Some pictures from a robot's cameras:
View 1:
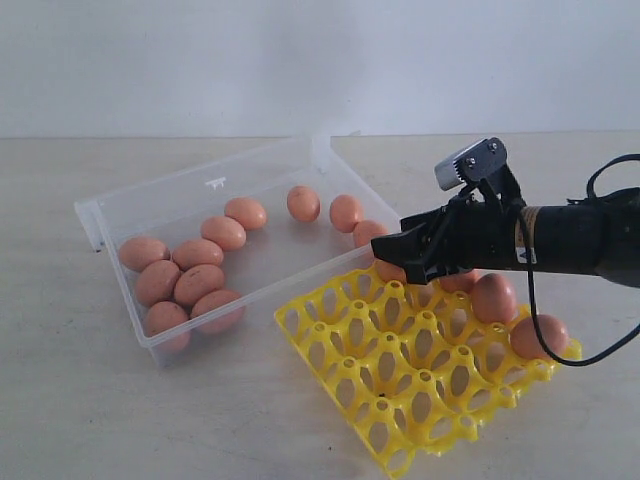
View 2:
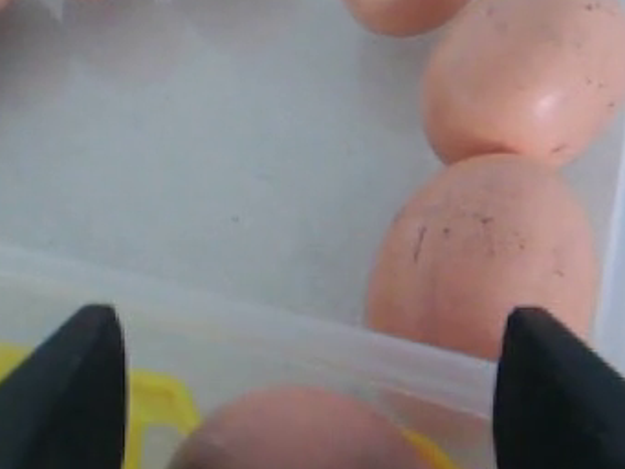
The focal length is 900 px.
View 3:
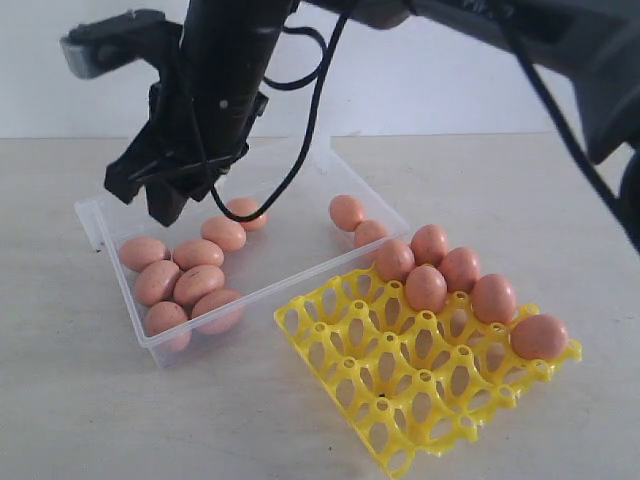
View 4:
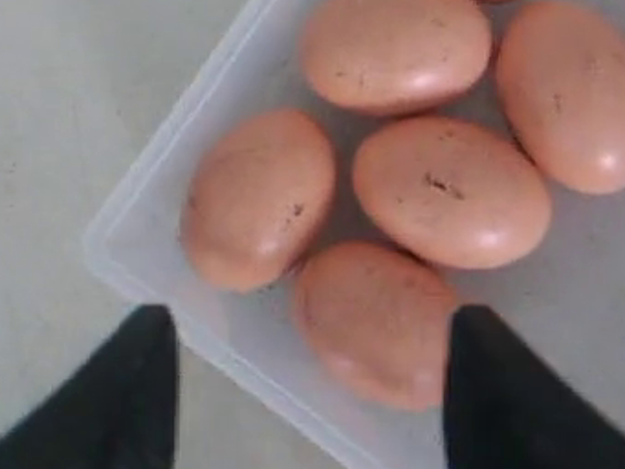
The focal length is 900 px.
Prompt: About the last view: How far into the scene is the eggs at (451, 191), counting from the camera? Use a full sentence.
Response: Seen from the camera, the eggs at (451, 191) lie at a depth of 24.9 cm.

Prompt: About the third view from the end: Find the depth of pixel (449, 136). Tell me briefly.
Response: Judging by eye, pixel (449, 136) is 19.6 cm from the camera.

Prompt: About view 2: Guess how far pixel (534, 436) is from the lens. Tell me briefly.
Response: Measured from the camera, pixel (534, 436) is 10.7 cm away.

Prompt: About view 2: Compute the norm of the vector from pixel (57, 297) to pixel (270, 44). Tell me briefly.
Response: The 3D distance between pixel (57, 297) and pixel (270, 44) comes to 13.4 cm.

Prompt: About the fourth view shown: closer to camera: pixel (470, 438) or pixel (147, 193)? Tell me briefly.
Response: Depth-wise, of pixel (470, 438) and pixel (147, 193), the nearer is pixel (470, 438).

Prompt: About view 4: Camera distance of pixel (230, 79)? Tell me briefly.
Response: The picture puts pixel (230, 79) at a depth of 29.6 cm.

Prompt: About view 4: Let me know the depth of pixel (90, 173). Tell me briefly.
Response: The depth of pixel (90, 173) is 30.7 cm.

